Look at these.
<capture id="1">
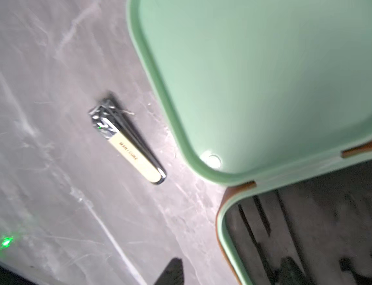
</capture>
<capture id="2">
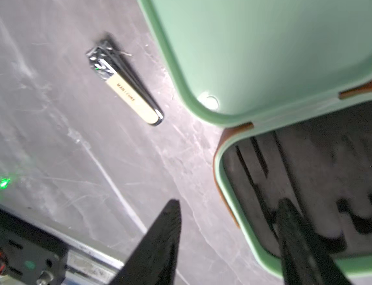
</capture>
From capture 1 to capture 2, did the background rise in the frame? yes
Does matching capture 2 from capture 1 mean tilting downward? yes
